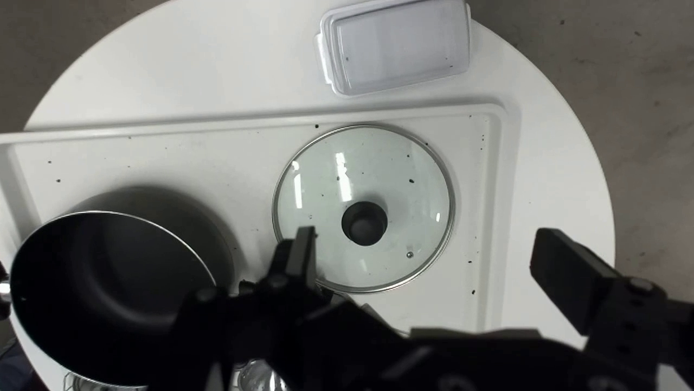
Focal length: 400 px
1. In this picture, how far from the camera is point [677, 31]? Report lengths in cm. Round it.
It's 116 cm away.
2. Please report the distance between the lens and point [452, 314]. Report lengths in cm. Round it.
Roughly 60 cm from the viewpoint.
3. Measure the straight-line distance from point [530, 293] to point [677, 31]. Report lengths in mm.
That's roughly 1092 mm.
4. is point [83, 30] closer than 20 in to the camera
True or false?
false
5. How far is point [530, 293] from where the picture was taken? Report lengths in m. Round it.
The depth is 0.59 m.
